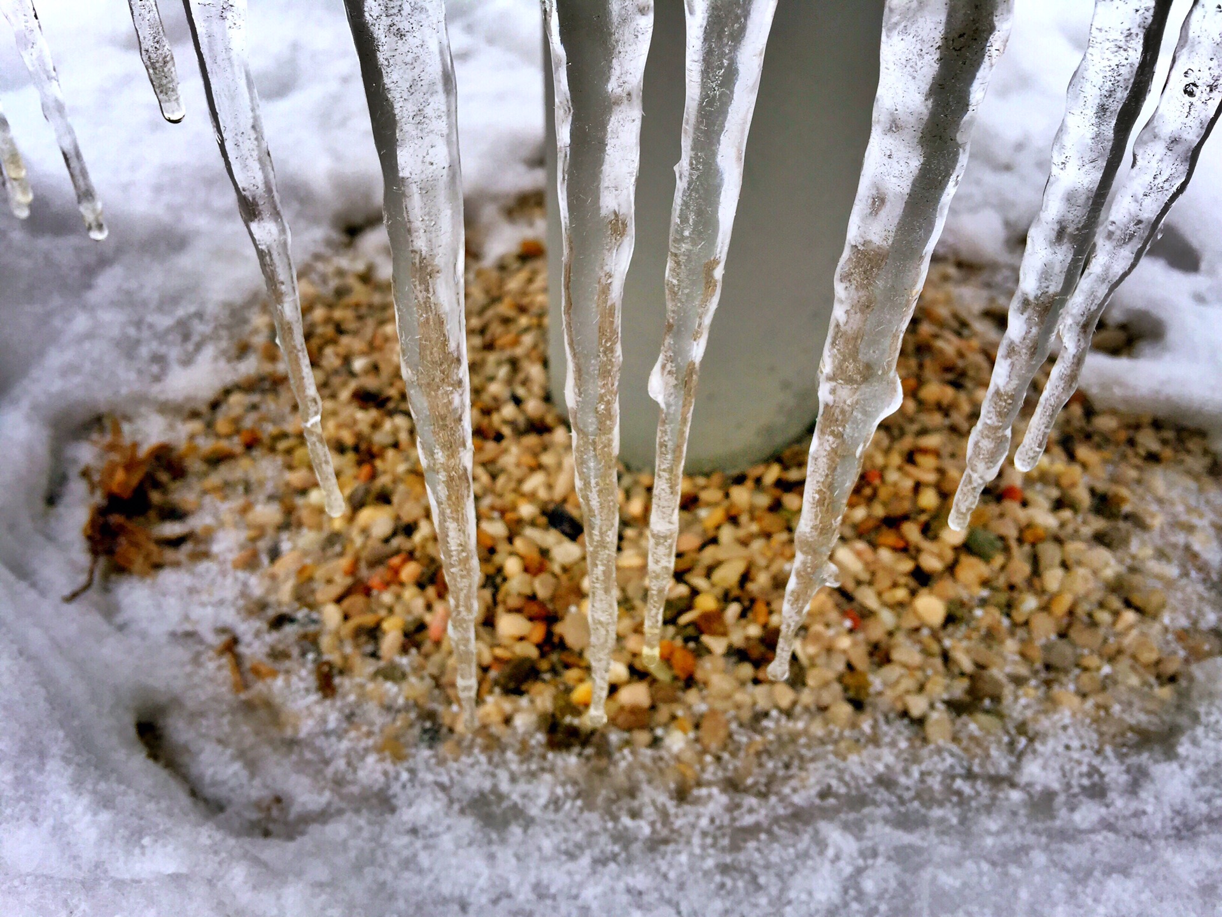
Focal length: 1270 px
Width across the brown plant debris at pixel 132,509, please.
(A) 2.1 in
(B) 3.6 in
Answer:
(A)
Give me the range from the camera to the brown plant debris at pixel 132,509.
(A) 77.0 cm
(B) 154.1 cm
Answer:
(A)
